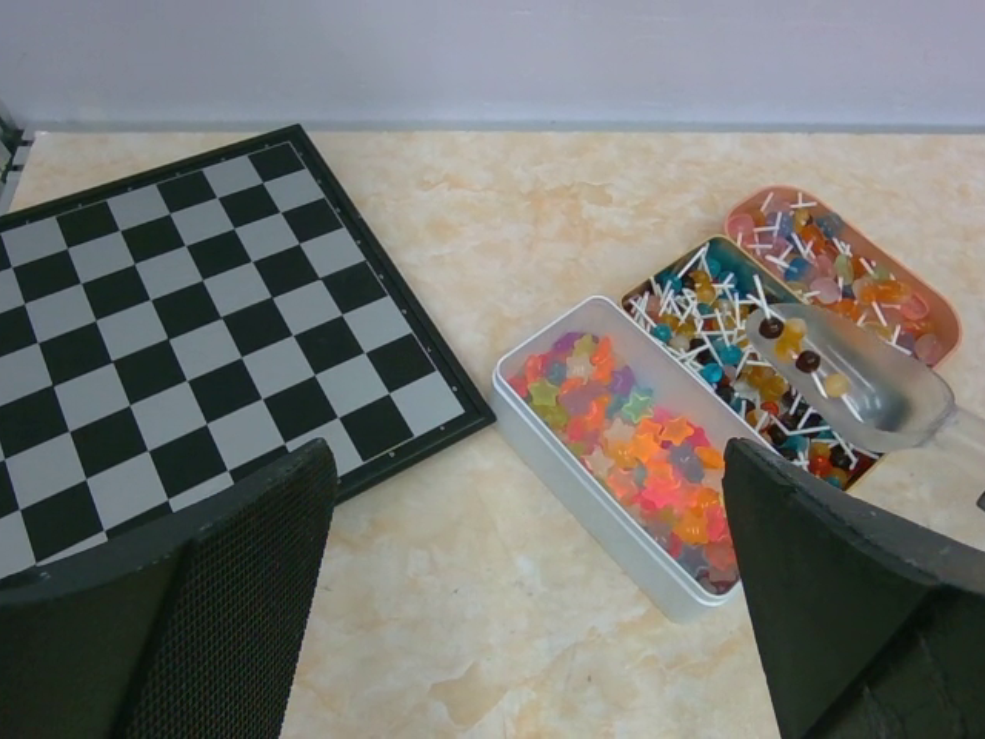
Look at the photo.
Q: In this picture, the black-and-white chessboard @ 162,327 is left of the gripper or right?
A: left
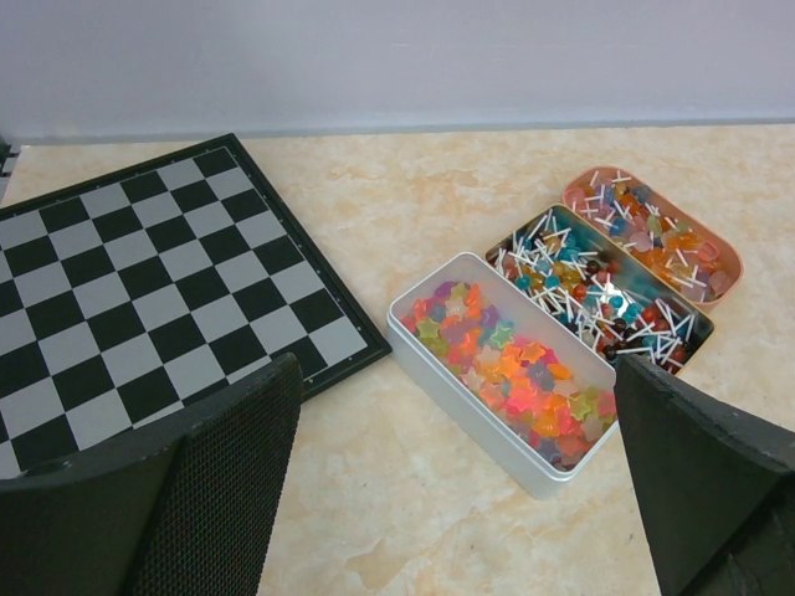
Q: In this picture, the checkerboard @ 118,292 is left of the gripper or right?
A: left
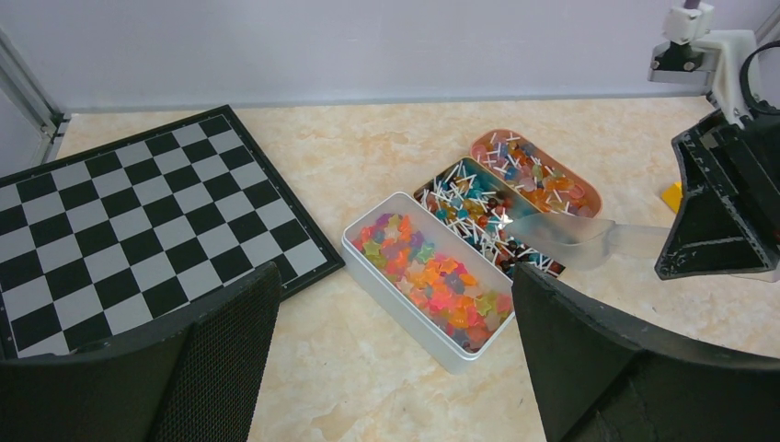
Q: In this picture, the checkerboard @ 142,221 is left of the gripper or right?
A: left
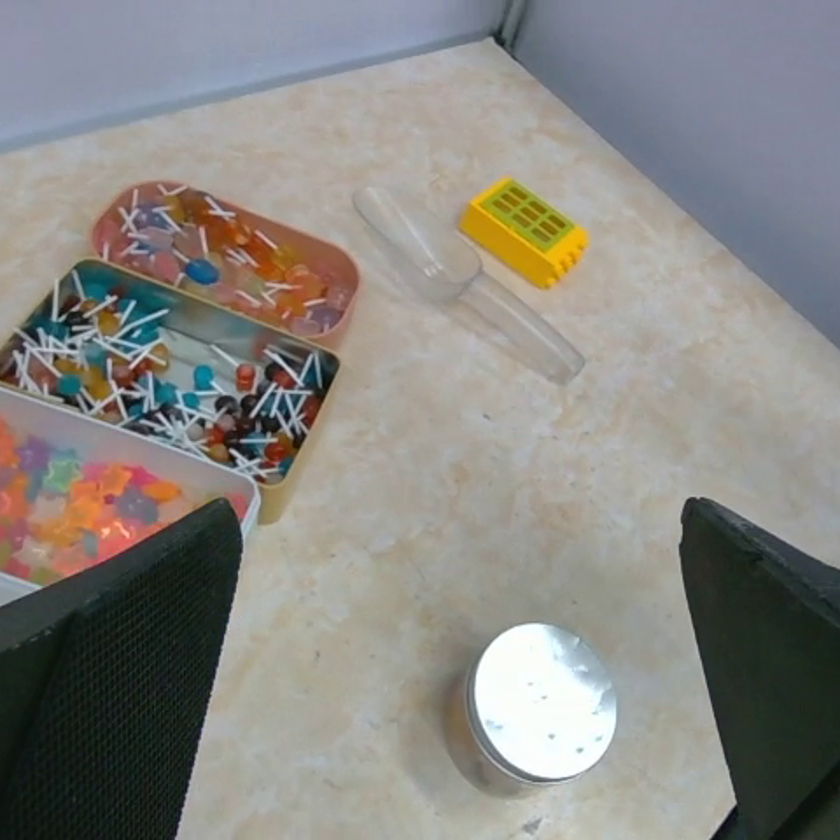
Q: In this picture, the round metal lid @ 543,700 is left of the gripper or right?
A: right
